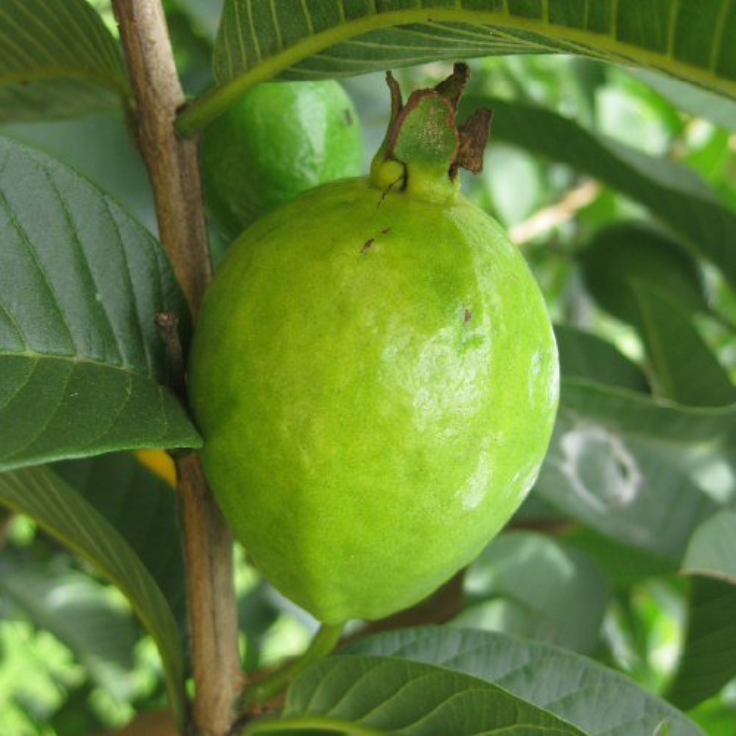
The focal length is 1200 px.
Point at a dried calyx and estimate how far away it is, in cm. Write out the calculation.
Location: (430, 140)
Edges: (401, 189), (468, 69)
Span in the image = √((468 - 401)² + (189 - 69)²) = 137 px
Physical span ≈ 2.2 cm
Depth = focal length · physical span / span in the image = 1200 · 2.2 / 137 = 19.3 cm
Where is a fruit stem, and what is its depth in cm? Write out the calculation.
Location: (293, 667)
Edges: (242, 707), (343, 626)
Span in the image = √((343 - 242)² + (707 - 626)²) = 129 px
Physical span ≈ 2.3 cm
Depth = focal length · physical span / span in the image = 1200 · 2.3 / 129 = 21.4 cm
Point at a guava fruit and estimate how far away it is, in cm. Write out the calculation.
Location: (374, 374)
Edges: (330, 621), (458, 65)
Span in the image = √((458 - 330)² + (621 - 65)²) = 571 px
Physical span ≈ 8.5 cm
Depth = focal length · physical span / span in the image = 1200 · 8.5 / 571 = 17.9 cm
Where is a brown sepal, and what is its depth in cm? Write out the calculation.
Location: (473, 142)
Edges: (454, 178), (485, 108)
Span in the image = √((485 - 454)² + (178 - 108)²) = 77 px
Physical span ≈ 1.2 cm
Depth = focal length · physical span / span in the image = 1200 · 1.2 / 77 = 18.7 cm
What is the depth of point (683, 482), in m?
0.300
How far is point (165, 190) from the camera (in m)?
0.199
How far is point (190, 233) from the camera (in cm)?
20.3
